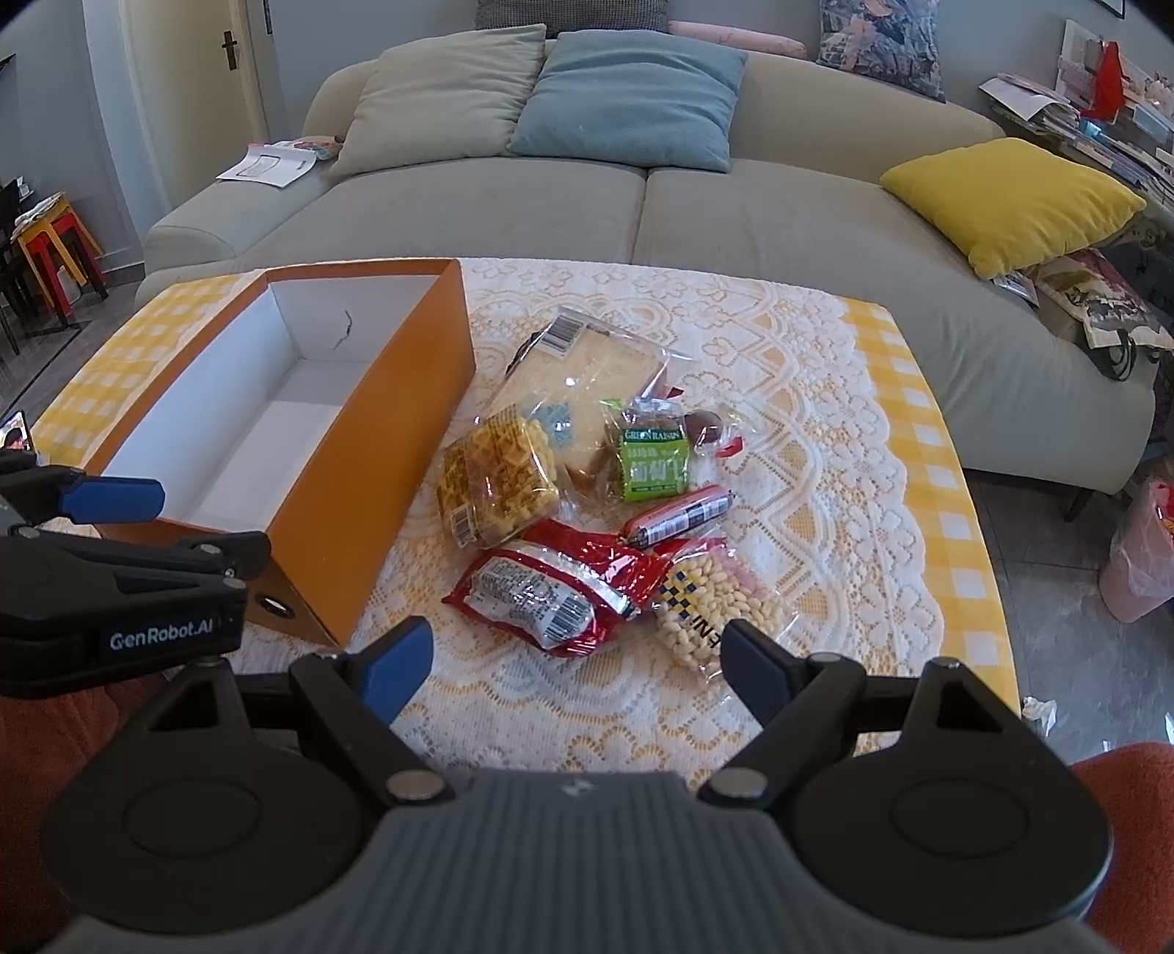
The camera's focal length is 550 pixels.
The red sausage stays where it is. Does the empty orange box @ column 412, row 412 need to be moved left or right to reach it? right
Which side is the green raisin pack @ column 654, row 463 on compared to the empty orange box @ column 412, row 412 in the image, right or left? right
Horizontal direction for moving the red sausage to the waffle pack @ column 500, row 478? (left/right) left
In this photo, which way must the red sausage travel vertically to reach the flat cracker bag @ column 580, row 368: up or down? up
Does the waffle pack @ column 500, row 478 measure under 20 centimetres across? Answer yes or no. Yes.
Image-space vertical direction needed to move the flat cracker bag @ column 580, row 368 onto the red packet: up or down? down
